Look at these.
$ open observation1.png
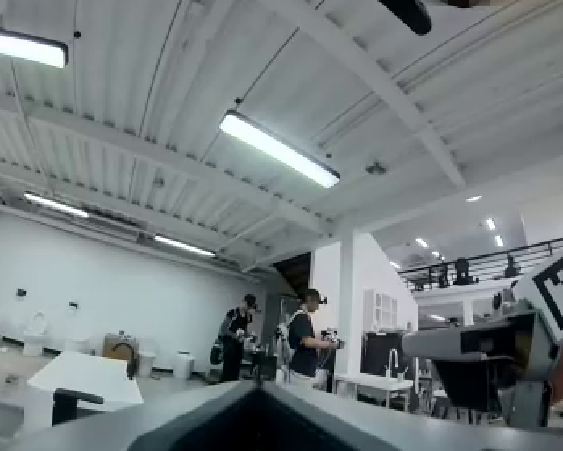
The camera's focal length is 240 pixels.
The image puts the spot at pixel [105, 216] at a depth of 3.81m.
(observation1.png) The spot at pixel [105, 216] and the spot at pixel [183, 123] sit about 2.85m from each other.
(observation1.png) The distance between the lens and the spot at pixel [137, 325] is 3.71m.
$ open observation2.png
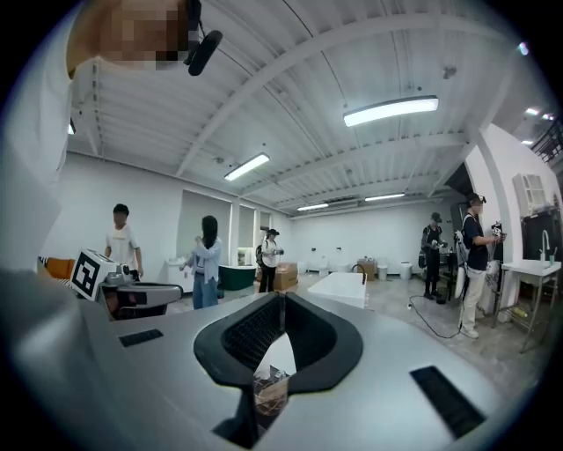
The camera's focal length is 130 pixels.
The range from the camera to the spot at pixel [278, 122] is 1.63m.
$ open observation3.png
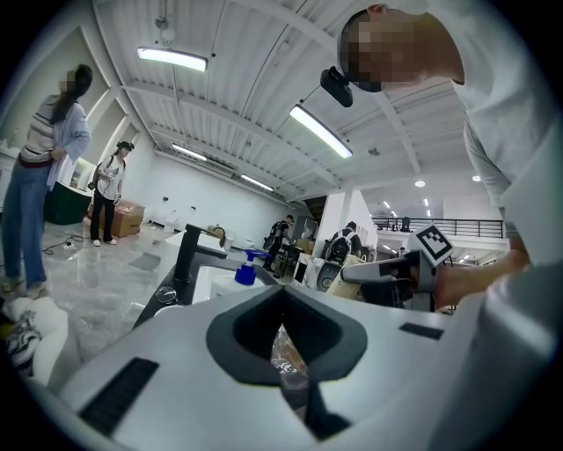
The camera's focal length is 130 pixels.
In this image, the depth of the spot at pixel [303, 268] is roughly 2.79m.
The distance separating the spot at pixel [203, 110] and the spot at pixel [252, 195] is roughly 3.08m.
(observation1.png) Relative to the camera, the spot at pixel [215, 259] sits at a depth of 4.69m.
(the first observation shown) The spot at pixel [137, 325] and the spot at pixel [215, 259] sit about 1.96m from each other.
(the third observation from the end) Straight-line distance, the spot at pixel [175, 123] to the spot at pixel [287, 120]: 1.07m.
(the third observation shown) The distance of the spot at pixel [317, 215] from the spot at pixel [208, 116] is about 4.10m.
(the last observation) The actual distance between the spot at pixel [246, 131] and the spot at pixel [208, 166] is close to 2.35m.
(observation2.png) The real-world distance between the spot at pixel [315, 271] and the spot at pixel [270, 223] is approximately 2.64m.
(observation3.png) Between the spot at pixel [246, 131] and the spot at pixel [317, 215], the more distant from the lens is the spot at pixel [317, 215].
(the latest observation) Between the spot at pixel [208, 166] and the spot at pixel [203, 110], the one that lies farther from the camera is the spot at pixel [208, 166].
